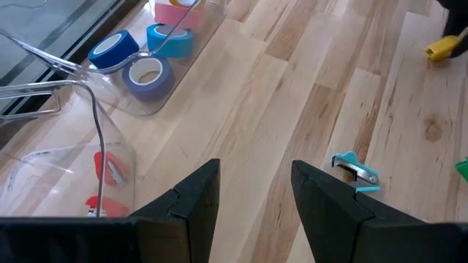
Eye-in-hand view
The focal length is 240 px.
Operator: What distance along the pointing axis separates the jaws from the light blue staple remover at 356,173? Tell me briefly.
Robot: About 5.0 in along the axis.
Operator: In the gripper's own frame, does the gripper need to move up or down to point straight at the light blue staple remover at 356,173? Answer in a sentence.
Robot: Shift down.
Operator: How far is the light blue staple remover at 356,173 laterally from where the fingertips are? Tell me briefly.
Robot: Around 4.7 in to the right.
